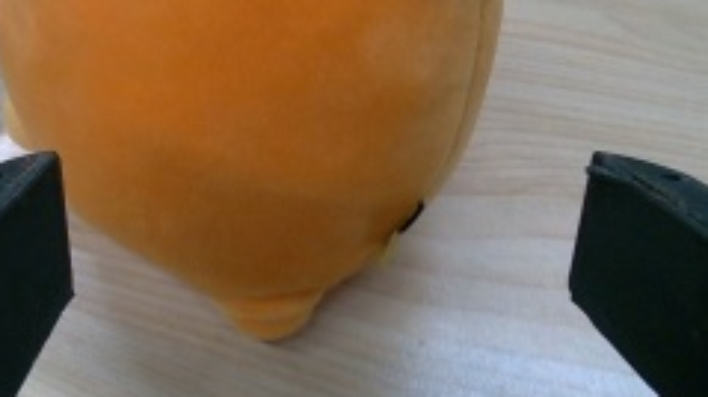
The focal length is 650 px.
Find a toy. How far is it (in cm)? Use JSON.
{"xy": [259, 57], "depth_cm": 11.2}
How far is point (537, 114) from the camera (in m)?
0.222
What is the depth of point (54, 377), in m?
0.173
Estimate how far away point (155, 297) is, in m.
0.187
